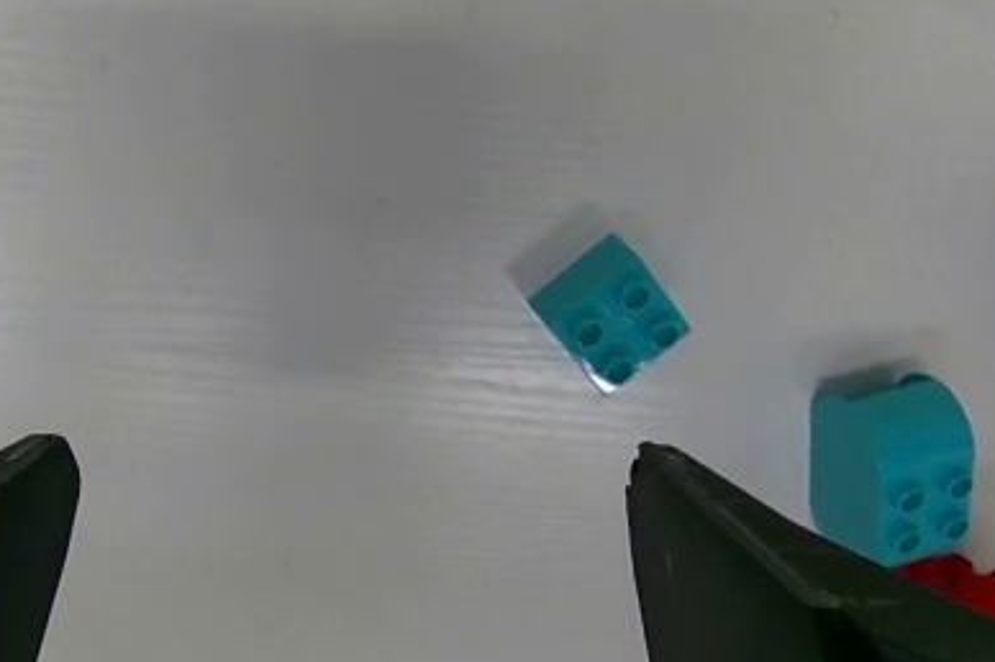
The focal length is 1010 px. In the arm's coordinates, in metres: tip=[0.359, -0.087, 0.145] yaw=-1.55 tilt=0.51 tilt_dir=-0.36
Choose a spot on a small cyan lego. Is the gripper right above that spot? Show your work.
Small cyan lego: at (606, 311)
Going straight down, the gripper lands at: (257, 218)
Error right in the image: about 0.092 m
Error up in the image: about -0.025 m
Image right, in the arm's axes = (cos(yaw), sin(yaw)) = (cos(-1.55), sin(-1.55)) = (0.021, -1.000)
Image up, in the arm's axes = (-sin(yaw), cos(yaw)) = (1.000, 0.021)
Move = error right * image right + error up * image up = 0.092 * (0.021, -1.000) + (-0.025) * (1.000, 0.021) = (-0.023, -0.093) m
Target = tip + move = (0.359, -0.087) + (-0.023, -0.093) = (0.336, -0.180) m
Length of the move = sqrt((-0.023)^2 + (-0.093)^2) = 0.096 m
Lined up (within 0.02 m)? 0.096 >= 0.02, so no
